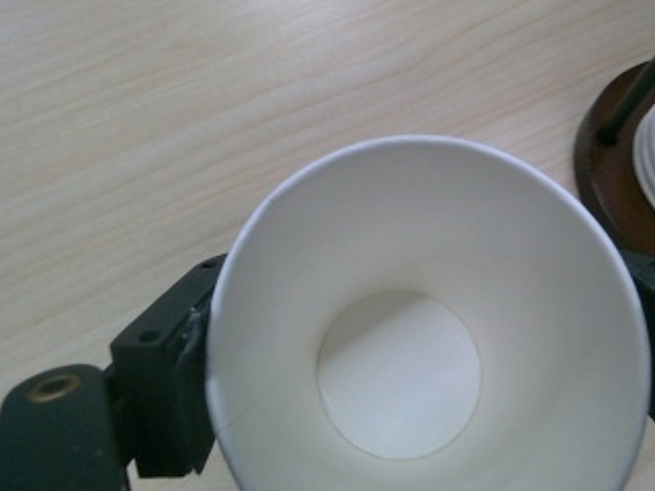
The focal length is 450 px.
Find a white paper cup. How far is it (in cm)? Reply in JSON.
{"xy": [424, 328], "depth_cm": 14.5}
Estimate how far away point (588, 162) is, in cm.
16.5
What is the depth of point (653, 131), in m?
0.153
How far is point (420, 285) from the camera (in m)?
0.142
